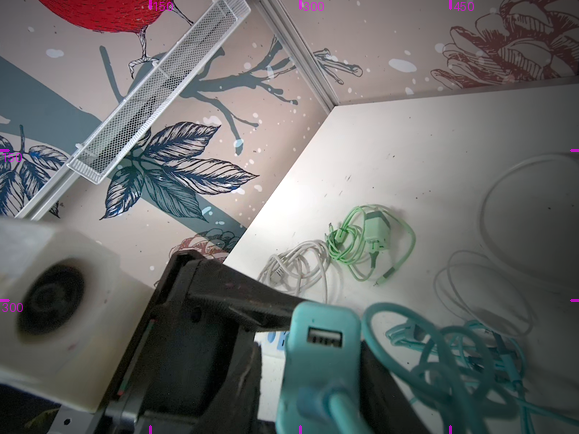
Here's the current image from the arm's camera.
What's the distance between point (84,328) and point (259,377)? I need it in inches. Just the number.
2.3

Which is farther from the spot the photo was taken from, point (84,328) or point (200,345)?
point (200,345)

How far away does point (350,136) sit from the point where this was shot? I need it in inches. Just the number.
23.3

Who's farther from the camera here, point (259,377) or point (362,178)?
point (362,178)

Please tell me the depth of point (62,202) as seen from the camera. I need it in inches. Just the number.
21.5

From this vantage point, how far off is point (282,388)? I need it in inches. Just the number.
3.2

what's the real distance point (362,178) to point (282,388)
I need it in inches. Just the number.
17.8

